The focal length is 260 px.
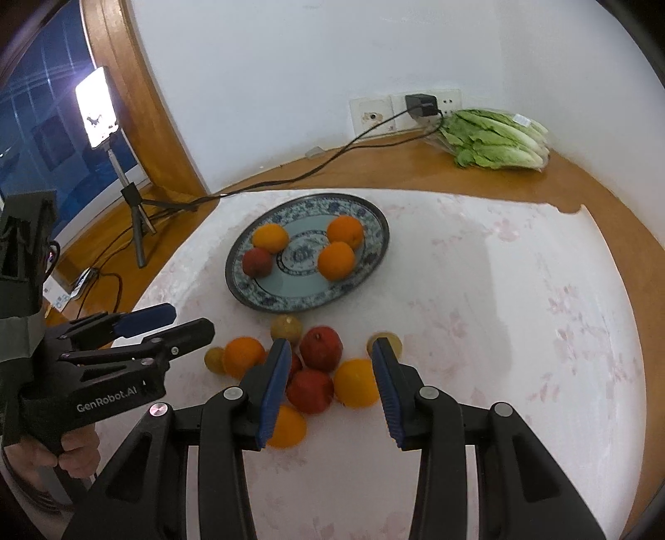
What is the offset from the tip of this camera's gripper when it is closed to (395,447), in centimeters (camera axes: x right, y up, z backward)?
(4.0, -7.3, -0.8)

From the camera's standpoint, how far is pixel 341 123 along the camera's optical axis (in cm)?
44.6

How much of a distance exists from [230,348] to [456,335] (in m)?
0.173

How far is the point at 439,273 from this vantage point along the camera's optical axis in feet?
0.718

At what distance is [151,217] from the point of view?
0.446m

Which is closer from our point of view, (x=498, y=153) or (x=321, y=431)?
(x=321, y=431)

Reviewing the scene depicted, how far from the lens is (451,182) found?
319 mm

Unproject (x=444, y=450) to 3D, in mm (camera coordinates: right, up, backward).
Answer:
(29, -44, -51)

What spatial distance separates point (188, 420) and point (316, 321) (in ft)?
0.521

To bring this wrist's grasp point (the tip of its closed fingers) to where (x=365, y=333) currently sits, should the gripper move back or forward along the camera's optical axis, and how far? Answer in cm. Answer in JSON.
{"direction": "forward", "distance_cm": 7.0}

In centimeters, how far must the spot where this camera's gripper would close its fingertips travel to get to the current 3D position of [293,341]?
7.1

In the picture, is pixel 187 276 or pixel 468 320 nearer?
pixel 468 320

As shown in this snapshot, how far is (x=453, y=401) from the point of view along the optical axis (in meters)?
0.070

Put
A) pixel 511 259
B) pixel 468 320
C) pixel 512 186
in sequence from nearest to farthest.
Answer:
pixel 468 320 < pixel 511 259 < pixel 512 186

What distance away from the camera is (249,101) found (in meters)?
0.371

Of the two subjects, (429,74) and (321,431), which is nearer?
(321,431)

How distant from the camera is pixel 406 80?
1.289 feet

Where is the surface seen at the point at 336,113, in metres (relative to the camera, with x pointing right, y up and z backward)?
(0.006, 0.326, -0.428)

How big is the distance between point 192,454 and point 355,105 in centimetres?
58.0

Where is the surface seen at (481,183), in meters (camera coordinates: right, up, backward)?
(0.212, 0.137, -0.305)

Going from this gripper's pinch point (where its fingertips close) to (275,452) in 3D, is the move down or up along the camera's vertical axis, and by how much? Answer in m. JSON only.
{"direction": "down", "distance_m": 0.087}

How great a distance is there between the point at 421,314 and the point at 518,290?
0.095 meters

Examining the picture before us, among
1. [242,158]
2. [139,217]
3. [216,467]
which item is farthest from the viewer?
[242,158]

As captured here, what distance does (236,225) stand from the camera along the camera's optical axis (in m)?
0.348

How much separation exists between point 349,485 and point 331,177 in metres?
0.398

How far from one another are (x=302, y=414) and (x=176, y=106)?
524 mm

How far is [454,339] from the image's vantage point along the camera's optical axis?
177 millimetres
